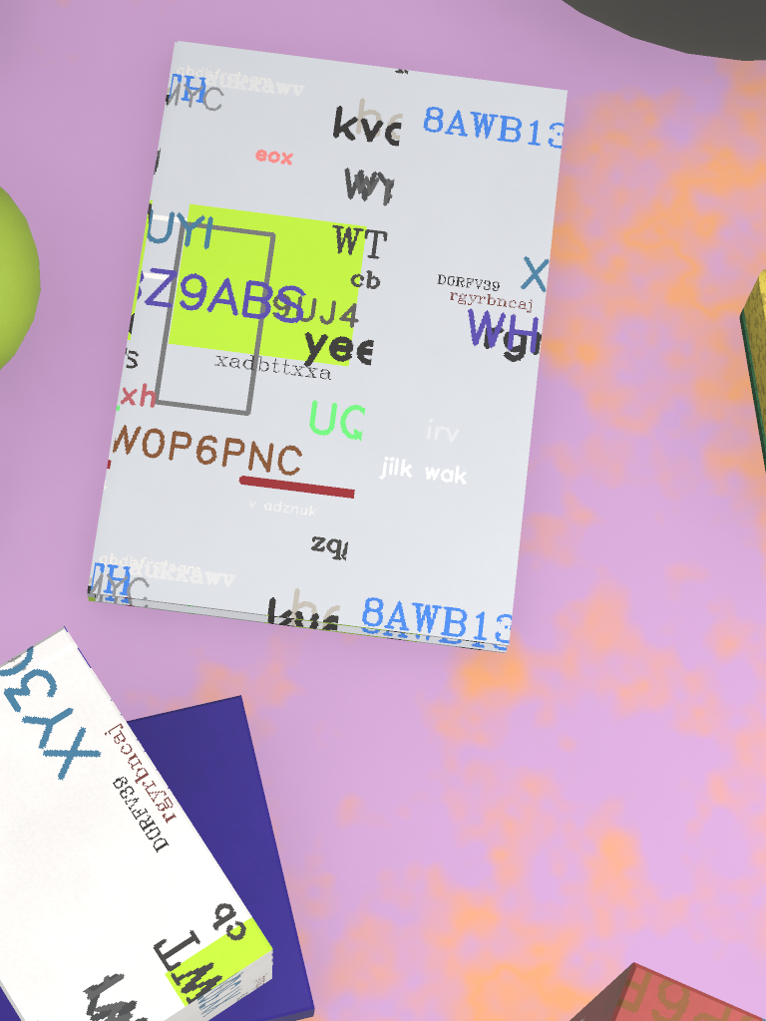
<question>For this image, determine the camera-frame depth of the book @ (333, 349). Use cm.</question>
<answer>72.5 centimeters</answer>
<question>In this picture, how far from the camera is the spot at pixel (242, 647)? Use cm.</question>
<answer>70.6 centimeters</answer>
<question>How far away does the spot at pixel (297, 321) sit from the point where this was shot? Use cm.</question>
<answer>72.7 centimeters</answer>
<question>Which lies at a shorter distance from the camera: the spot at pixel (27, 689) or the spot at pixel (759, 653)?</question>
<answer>the spot at pixel (27, 689)</answer>
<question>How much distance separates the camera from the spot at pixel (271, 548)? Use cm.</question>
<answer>70.6 centimeters</answer>
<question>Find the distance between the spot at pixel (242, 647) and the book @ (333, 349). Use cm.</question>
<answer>9.0 centimeters</answer>
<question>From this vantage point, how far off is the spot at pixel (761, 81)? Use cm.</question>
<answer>76.7 centimeters</answer>
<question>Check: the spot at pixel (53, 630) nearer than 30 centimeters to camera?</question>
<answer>no</answer>
